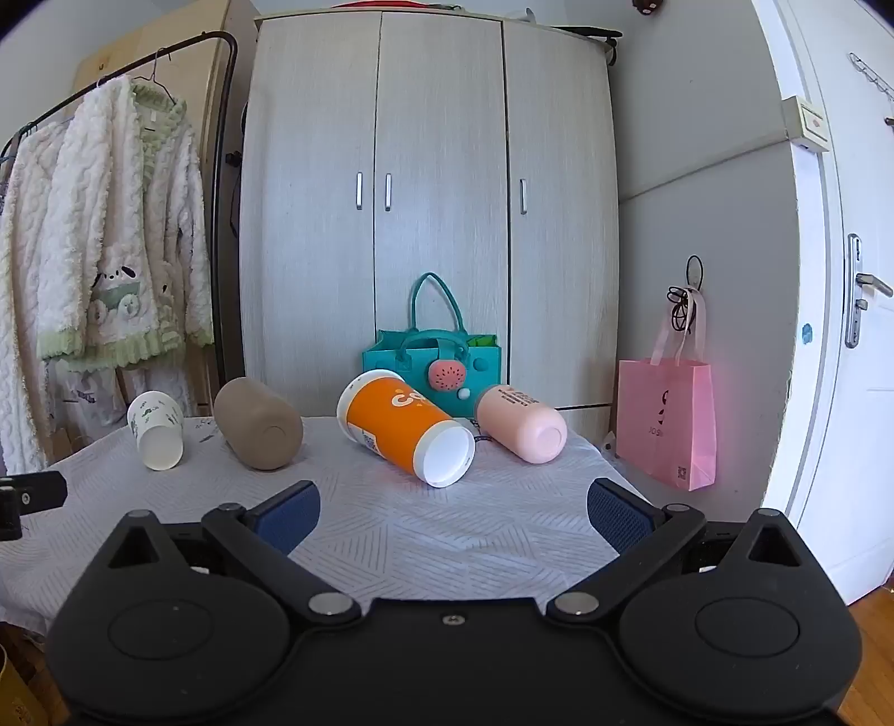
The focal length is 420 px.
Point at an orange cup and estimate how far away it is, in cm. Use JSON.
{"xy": [380, 412], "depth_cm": 39.3}
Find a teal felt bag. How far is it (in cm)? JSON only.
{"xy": [408, 351], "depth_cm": 85.8}
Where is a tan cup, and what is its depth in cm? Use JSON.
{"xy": [258, 424], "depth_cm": 36.0}
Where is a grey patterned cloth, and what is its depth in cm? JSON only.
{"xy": [510, 530], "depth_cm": 29.8}
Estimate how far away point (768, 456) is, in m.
0.60
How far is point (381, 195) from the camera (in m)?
0.96
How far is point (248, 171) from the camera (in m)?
0.87
